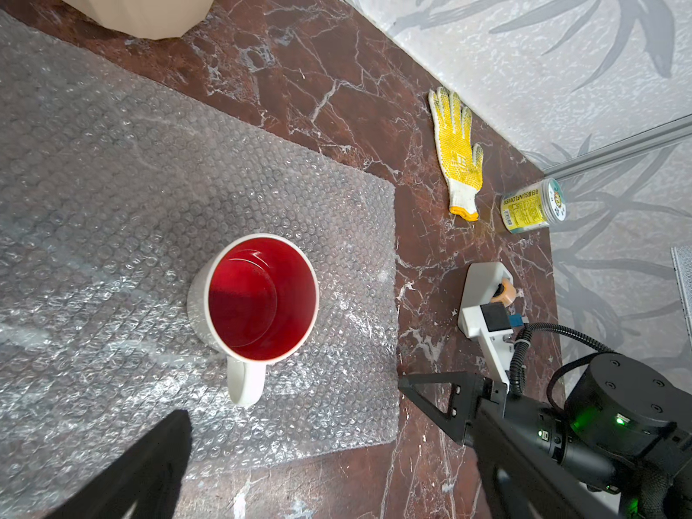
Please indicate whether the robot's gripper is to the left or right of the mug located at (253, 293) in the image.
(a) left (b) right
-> b
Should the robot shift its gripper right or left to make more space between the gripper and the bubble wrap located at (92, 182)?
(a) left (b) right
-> b
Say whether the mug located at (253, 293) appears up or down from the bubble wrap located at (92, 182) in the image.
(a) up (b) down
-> b
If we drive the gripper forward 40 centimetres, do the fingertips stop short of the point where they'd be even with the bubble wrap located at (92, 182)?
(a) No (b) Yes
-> a
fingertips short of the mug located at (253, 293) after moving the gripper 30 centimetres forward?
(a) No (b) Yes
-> a
